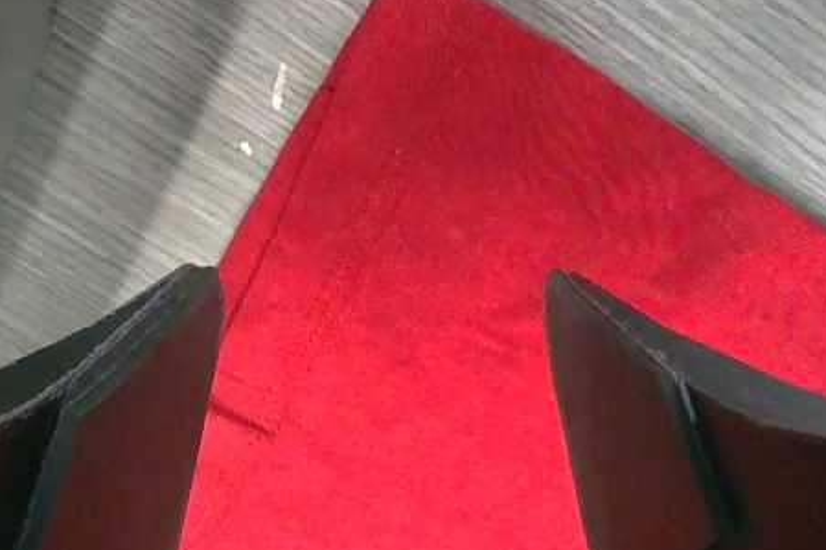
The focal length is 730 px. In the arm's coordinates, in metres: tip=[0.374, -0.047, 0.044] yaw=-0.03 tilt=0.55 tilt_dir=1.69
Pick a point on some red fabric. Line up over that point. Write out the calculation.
Red fabric: at (385, 490)
Going straight down, the gripper lands at: (392, 233)
Gap right in the picture ≈ -0.003 m
Gap up in the picture ≈ -0.080 m
Picture right, in the arm's axes = (cos(yaw), sin(yaw)) = (cos(-0.03), sin(-0.03)) = (1.000, -0.030)
Picture up, in the arm's axes = (-sin(yaw), cos(yaw)) = (0.030, 1.000)
Move = gap right × picture right + gap up × picture up = -0.003 × (1.000, -0.030) + (-0.080) × (0.030, 1.000) = (-0.005, -0.080) m
Goal = tip + move = (0.374, -0.047) + (-0.005, -0.080) = (0.369, -0.127) m
Distance to move = √((-0.005)² + (-0.080)²) = 0.080 m
Lined up before the move (within 0.02 m)? 0.080 ≥ 0.02, so no
